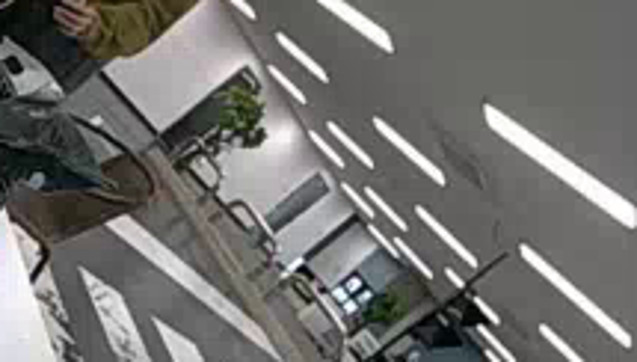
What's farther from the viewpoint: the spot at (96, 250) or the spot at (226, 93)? spot at (226, 93)
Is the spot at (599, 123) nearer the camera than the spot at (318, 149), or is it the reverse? spot at (599, 123)
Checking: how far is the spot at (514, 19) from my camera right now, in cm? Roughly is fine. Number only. 376
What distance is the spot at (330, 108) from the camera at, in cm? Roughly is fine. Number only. 785
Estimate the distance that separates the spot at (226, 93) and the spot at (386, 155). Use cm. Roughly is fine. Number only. 199
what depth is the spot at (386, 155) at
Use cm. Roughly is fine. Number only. 768
